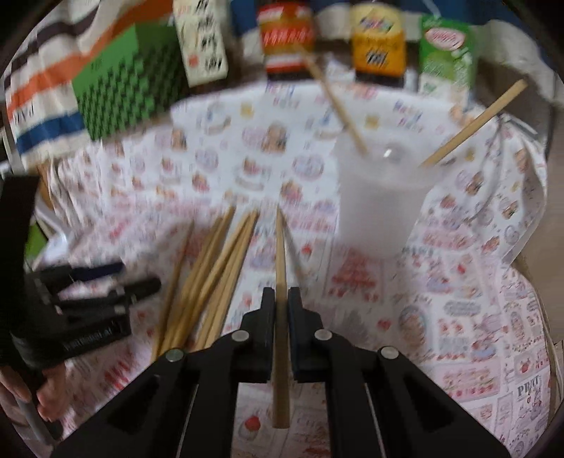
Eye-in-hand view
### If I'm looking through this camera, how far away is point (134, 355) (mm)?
139 millimetres

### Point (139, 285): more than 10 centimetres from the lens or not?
yes

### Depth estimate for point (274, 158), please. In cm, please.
24 centimetres

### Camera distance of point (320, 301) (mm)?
171 millimetres

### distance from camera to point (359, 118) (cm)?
18 centimetres

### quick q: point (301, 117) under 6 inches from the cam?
no

